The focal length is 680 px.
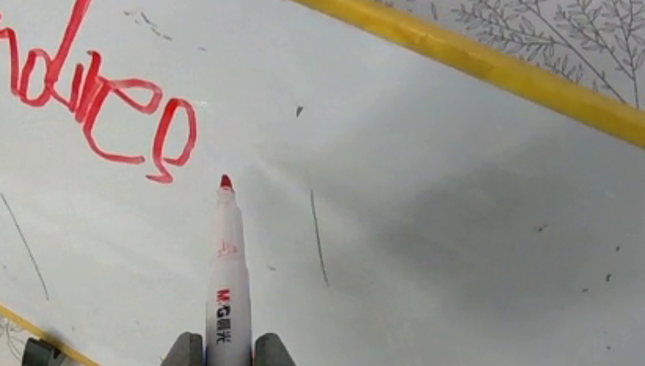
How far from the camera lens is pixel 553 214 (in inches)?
6.97

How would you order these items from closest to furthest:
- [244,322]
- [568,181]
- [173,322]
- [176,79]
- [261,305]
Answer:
1. [244,322]
2. [568,181]
3. [176,79]
4. [261,305]
5. [173,322]

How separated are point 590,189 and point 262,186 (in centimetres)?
8.8

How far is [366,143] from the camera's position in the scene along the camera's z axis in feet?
0.612

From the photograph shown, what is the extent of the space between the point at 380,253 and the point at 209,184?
0.058 metres

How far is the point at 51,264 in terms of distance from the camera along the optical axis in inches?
10.80

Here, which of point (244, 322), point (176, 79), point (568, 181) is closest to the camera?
point (244, 322)

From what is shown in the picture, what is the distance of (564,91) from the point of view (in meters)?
0.161

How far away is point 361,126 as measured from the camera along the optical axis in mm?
184

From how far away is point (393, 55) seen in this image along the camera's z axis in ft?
0.563

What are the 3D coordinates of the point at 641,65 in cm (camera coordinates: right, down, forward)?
(14.6, -5.3, 34.5)

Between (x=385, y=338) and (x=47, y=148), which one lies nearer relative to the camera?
(x=385, y=338)

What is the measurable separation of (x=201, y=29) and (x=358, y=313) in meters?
0.098

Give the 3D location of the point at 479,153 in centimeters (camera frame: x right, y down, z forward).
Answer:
(3.8, -0.7, 17.6)

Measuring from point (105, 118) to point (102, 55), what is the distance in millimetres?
22

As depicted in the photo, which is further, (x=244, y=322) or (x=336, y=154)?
(x=336, y=154)

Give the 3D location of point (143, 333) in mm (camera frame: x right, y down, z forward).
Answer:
(-75, 62, 271)

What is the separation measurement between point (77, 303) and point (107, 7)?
0.462 ft

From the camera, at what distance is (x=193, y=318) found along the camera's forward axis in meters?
0.252

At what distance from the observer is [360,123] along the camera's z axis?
184 mm

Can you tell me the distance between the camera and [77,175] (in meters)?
0.237

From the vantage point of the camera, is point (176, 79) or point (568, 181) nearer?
point (568, 181)

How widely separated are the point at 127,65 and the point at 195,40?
2.7 centimetres
